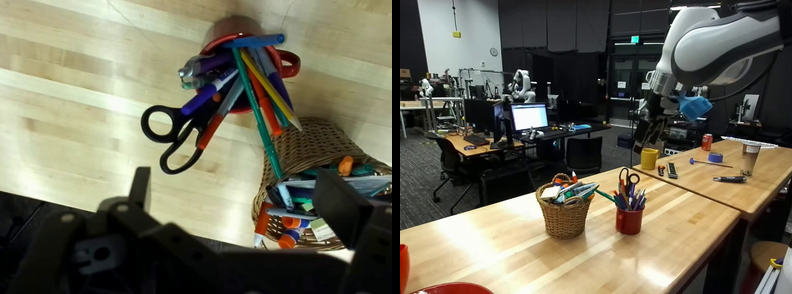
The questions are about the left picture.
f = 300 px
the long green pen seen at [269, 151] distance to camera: 13 inches
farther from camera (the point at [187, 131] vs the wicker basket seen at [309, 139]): the wicker basket seen at [309, 139]
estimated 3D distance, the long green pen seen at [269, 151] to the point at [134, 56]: 8 inches
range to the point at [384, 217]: 5 inches
